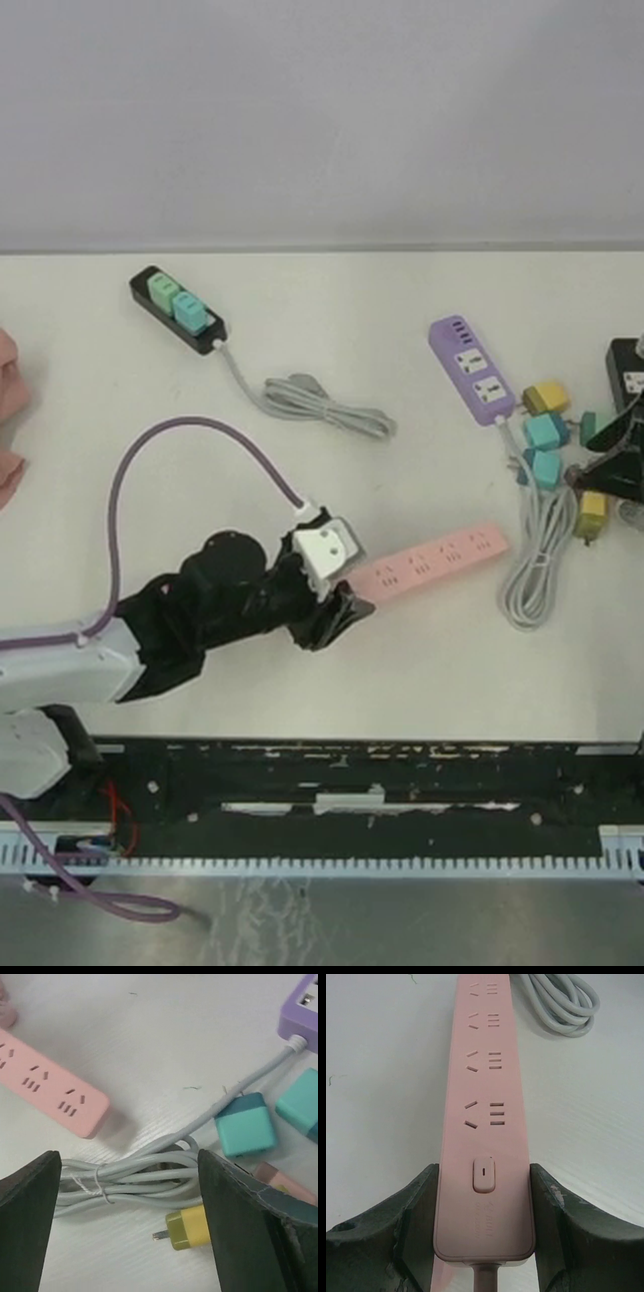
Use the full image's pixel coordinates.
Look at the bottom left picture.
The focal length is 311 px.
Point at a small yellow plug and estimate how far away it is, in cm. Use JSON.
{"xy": [190, 1228], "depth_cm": 22.1}
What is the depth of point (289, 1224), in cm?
6.4
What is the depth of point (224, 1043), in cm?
29.5
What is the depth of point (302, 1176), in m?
0.242
